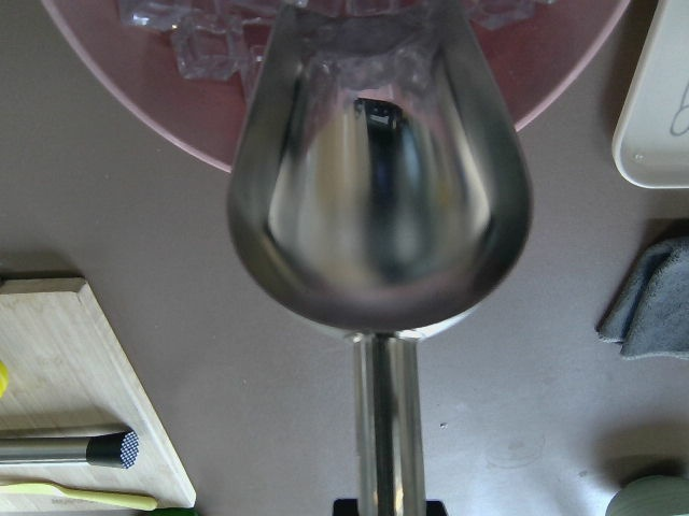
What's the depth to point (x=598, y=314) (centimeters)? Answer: 38.6 centimeters
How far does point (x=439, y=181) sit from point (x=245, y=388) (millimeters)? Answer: 359 millimeters
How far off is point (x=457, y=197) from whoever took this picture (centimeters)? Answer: 13.5 centimeters
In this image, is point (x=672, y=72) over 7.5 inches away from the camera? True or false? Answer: True
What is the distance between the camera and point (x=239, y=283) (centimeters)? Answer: 36.6 centimeters
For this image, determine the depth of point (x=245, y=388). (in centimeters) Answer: 44.5 centimeters
